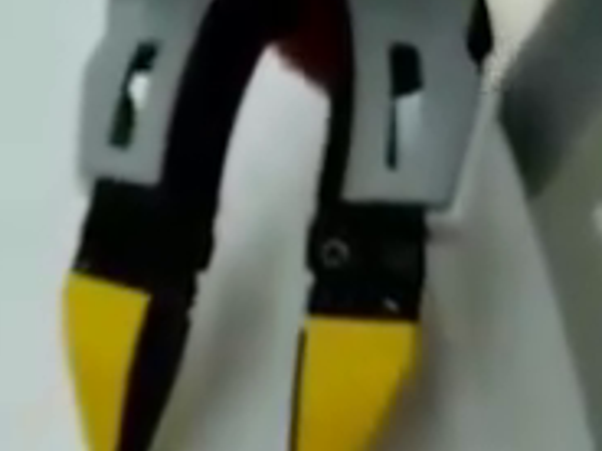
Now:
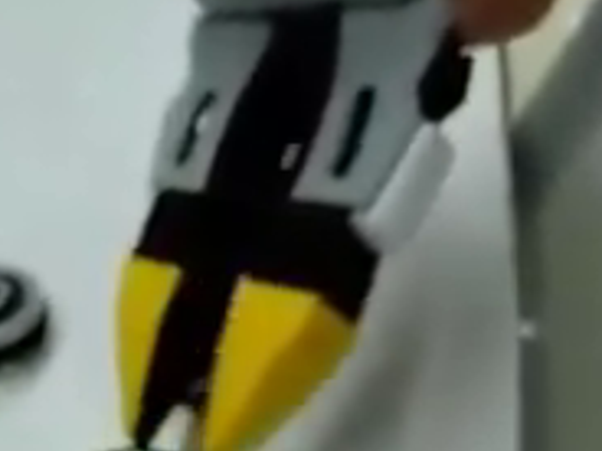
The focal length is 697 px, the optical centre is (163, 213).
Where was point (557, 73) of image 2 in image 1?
[555, 19]
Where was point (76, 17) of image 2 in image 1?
out of view
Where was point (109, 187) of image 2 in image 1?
out of view
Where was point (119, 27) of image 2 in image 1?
out of view
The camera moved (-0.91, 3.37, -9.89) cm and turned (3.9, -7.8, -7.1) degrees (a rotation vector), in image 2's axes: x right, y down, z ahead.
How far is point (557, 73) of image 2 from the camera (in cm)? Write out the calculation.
Same point in image 1: (555, 19)
Lens distortion: too large to triangulate
Depth by eye ≈ 32.6 cm
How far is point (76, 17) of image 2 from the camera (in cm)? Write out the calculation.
Same point in image 1: out of view, so can't triangulate
Depth by eye ≈ 51.9 cm
